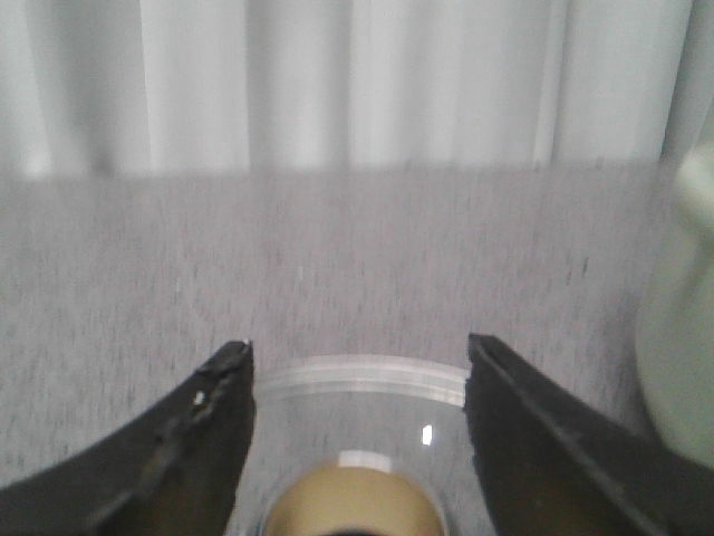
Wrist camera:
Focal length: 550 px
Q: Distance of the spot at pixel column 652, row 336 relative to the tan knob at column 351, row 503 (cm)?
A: 13.2cm.
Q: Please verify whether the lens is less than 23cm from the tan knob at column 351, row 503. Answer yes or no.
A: Yes.
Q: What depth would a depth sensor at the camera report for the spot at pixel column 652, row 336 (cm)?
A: 19.9cm.
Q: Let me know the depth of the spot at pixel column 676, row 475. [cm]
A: 6.4cm.
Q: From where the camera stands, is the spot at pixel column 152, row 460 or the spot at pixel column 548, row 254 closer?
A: The spot at pixel column 152, row 460.
